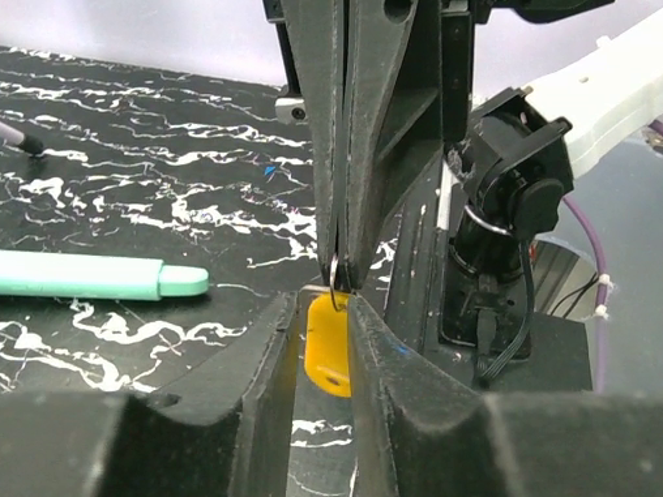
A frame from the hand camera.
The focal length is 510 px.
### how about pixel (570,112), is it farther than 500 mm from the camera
no

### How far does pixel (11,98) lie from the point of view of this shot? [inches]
24.0 in

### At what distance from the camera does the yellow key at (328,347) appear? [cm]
16.6 cm

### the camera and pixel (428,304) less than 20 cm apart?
no

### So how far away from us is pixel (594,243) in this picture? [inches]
18.5 in

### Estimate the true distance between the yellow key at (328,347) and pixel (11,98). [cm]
62.6 cm

